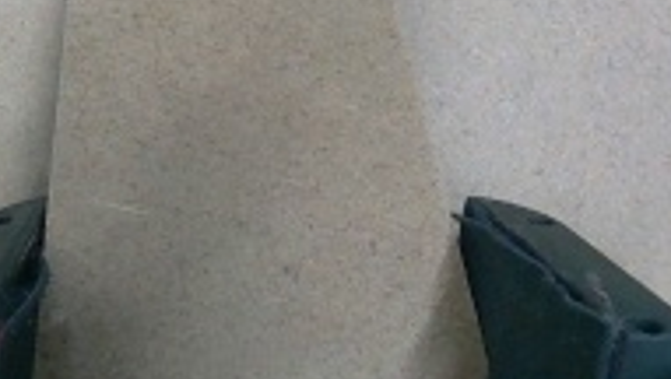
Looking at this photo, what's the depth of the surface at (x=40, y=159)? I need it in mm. Around 141 mm
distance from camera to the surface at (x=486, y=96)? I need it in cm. Around 15.8 cm
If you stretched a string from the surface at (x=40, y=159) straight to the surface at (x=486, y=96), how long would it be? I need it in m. Around 0.088 m
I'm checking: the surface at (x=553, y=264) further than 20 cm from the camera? No
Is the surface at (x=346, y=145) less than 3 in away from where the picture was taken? No
